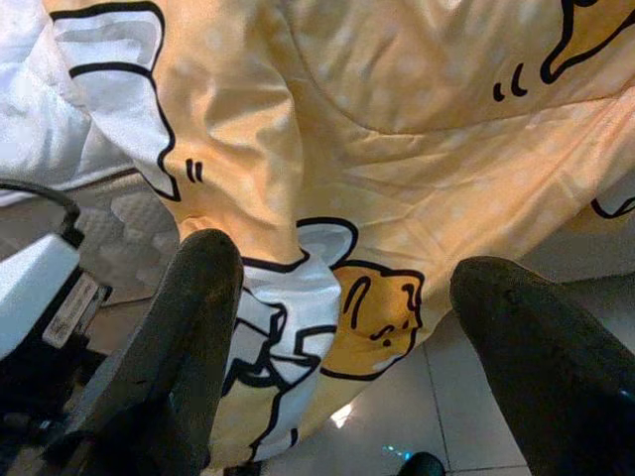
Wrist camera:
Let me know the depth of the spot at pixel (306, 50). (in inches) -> 9.5 inches.
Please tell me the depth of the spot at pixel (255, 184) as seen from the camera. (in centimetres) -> 25.7 centimetres.
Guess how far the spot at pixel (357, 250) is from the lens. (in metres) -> 0.322 metres.
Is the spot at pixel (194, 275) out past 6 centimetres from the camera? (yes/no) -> Yes.
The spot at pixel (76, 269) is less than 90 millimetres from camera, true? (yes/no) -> No.
